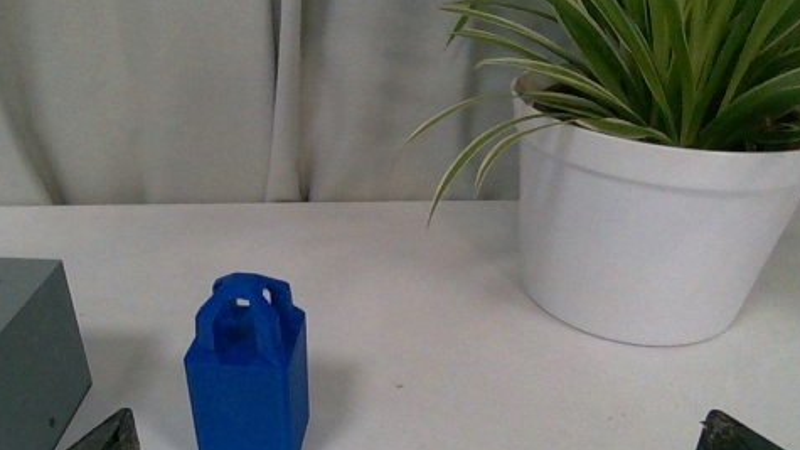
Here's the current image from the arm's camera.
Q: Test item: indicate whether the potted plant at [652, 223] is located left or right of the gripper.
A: right
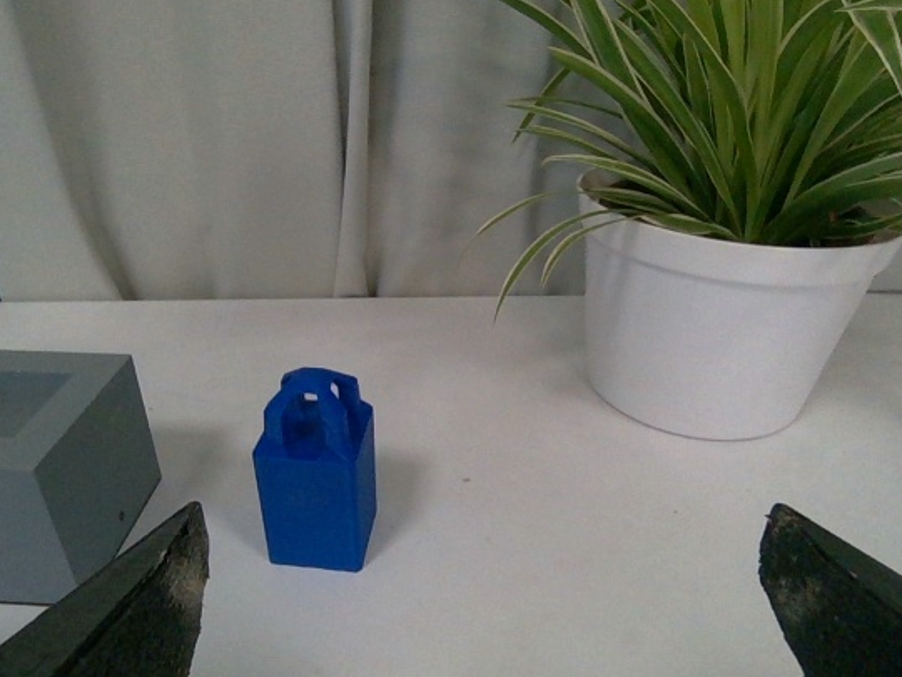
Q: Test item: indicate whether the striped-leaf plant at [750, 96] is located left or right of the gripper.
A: right
